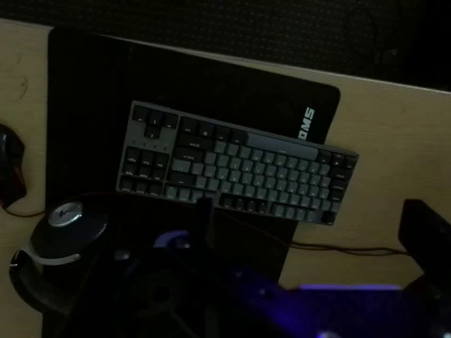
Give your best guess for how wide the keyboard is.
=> 0.134 meters wide.
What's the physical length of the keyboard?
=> It's 0.355 meters long.
